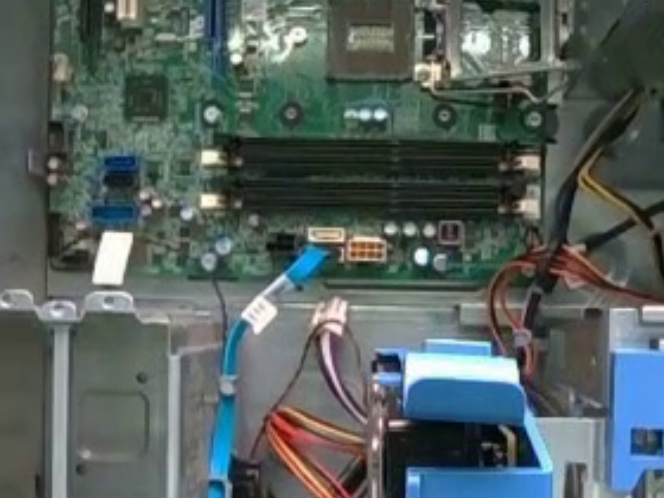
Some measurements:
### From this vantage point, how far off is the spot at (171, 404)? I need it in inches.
13.0 in from the camera.

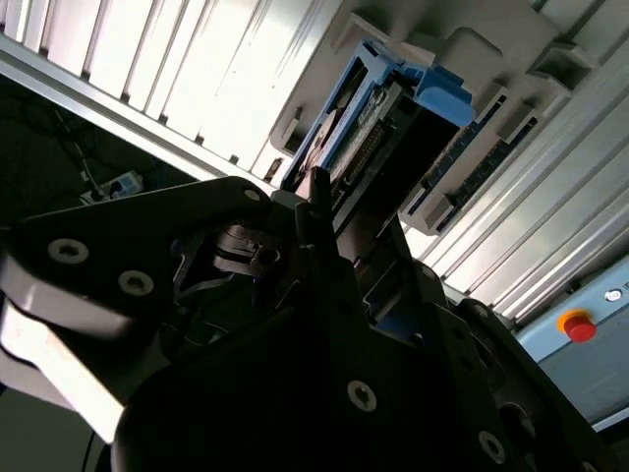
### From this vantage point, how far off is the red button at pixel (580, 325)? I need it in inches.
16.8 in from the camera.

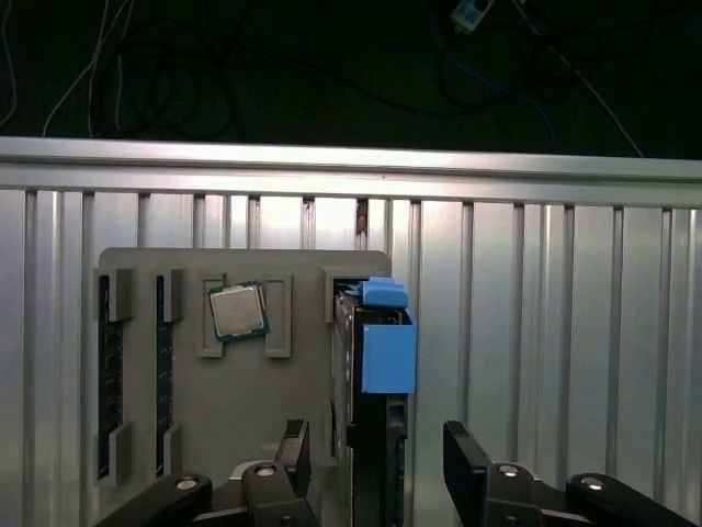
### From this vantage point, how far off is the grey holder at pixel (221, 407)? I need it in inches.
12.3 in from the camera.

